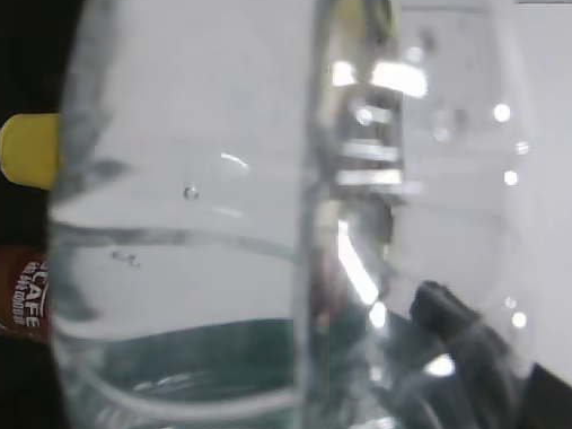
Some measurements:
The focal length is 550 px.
depth of the point at (564, 317)
Tell me briefly.
Roughly 40.6 centimeters from the viewpoint.
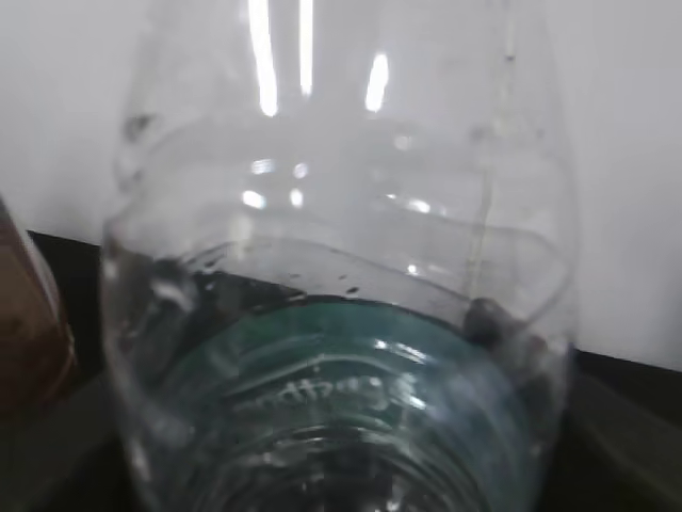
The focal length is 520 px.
depth of the point at (666, 378)
Tell me briefly.
Roughly 20.6 centimeters from the viewpoint.
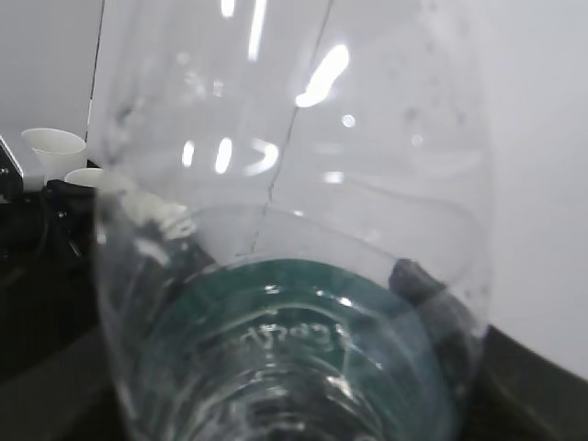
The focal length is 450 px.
depth of the point at (548, 72)
Tell me briefly.
Roughly 36.4 centimeters from the viewpoint.
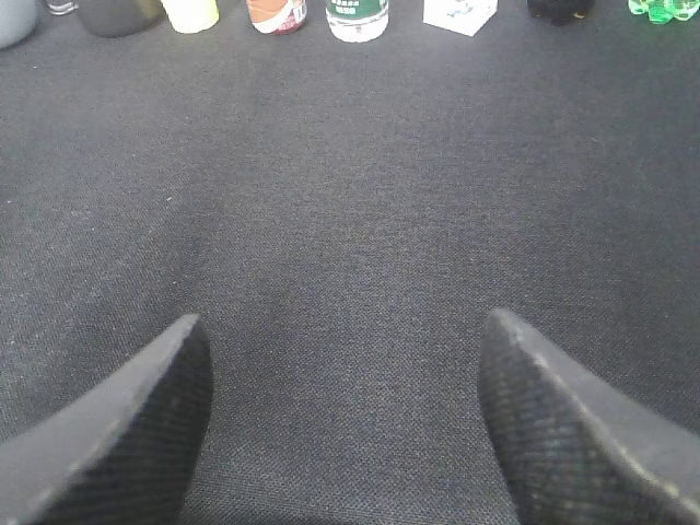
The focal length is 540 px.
depth of the point at (174, 426)
Tell me briefly.
Roughly 9.7 centimeters from the viewpoint.
